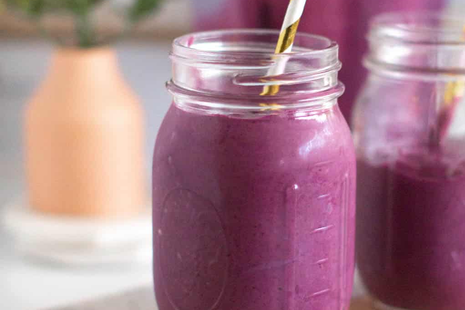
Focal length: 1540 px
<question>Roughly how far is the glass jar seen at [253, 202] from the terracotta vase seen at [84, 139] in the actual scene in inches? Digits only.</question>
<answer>8.8</answer>
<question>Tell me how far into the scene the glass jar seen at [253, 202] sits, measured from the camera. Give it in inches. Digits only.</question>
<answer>22.9</answer>
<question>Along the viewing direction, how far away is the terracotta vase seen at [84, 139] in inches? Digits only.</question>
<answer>30.9</answer>
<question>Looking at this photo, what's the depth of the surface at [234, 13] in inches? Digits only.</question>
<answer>31.3</answer>
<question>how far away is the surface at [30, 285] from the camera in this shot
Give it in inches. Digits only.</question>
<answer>29.0</answer>
